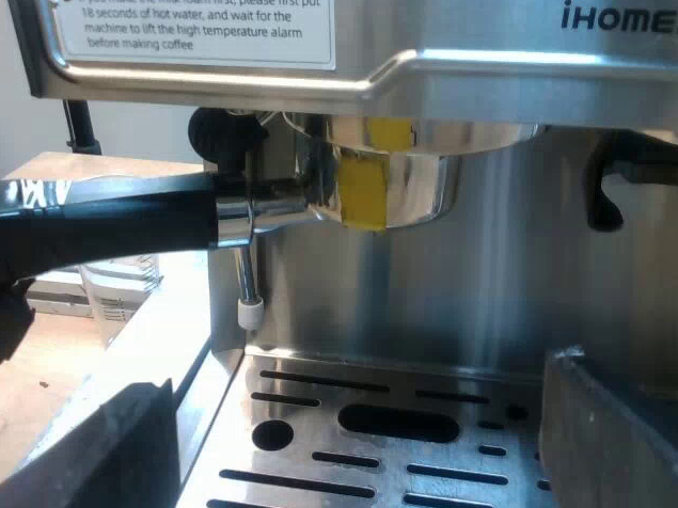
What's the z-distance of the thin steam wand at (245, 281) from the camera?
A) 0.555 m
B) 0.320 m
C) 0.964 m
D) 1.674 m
B)
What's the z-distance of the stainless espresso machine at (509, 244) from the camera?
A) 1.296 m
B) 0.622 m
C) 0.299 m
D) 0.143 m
C)
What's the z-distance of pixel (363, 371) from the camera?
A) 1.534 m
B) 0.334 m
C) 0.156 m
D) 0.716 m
B)
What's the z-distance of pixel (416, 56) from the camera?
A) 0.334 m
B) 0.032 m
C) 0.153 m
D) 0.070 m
C)
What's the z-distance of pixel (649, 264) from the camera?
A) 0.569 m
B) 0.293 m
B)
